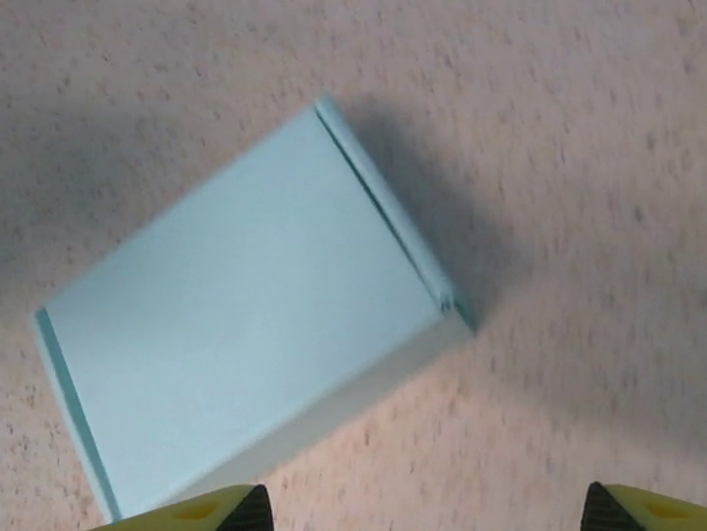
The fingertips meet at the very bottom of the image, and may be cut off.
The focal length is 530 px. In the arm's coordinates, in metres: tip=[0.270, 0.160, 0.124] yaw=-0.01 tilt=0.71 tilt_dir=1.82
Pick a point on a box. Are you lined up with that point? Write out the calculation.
Box: at (285, 295)
Where the gripper would land if it went straight down: (493, 469)
Gap right in the picture ≈ -0.069 m
Gap up in the picture ≈ 0.063 m
Picture right, in the arm's axes = (cos(yaw), sin(yaw)) = (cos(-0.01), sin(-0.01)) = (1.000, -0.010)
Picture up, in the arm's axes = (-sin(yaw), cos(yaw)) = (0.010, 1.000)
Move = gap right × picture right + gap up × picture up = -0.069 × (1.000, -0.010) + 0.063 × (0.010, 1.000) = (-0.068, 0.064) m
New position = tip + move = (0.270, 0.160) + (-0.068, 0.064) = (0.202, 0.224) m
Distance to move = √((-0.068)² + 0.064²) = 0.093 m
Lined up (within 0.02 m)? 0.093 ≥ 0.02, so no
